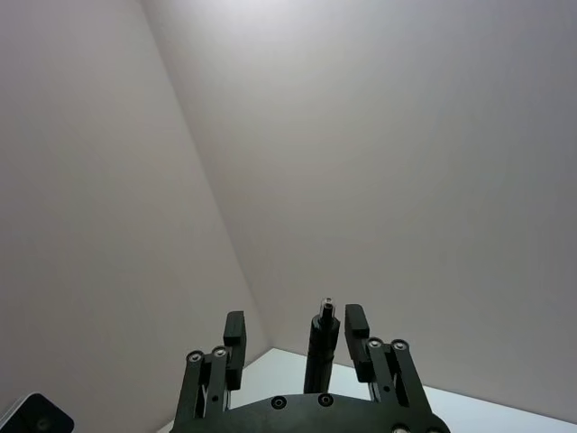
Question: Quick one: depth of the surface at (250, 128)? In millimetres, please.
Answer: 735 mm.

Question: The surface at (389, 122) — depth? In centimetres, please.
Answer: Approximately 51.9 cm.

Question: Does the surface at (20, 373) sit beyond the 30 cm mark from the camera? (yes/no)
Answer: yes

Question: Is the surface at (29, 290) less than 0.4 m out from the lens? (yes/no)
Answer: no

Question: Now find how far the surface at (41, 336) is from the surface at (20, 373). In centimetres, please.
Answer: My estimate is 6.1 cm.

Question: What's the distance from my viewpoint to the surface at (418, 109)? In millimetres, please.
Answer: Around 481 mm.

